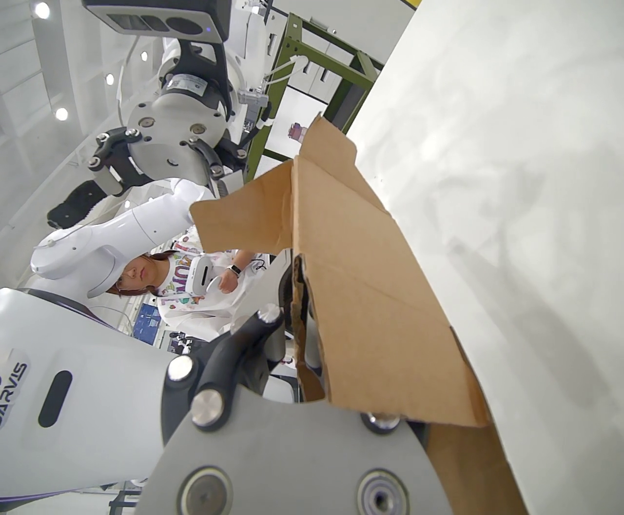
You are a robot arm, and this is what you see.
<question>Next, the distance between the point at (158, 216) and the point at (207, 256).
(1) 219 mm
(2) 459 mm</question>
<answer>(2)</answer>
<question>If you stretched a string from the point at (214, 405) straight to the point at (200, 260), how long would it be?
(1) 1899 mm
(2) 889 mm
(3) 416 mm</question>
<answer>(2)</answer>
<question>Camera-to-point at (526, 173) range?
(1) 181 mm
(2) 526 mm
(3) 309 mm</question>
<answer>(1)</answer>
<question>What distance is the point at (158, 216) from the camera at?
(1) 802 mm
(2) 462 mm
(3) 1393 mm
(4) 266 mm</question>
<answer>(2)</answer>
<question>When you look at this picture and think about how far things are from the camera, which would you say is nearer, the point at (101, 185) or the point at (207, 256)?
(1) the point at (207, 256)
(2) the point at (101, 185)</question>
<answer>(2)</answer>
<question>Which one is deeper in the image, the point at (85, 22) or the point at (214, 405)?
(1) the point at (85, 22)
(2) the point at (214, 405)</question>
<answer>(1)</answer>
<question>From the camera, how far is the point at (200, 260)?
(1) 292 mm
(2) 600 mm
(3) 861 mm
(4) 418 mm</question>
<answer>(3)</answer>
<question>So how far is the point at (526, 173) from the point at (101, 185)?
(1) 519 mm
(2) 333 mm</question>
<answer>(2)</answer>
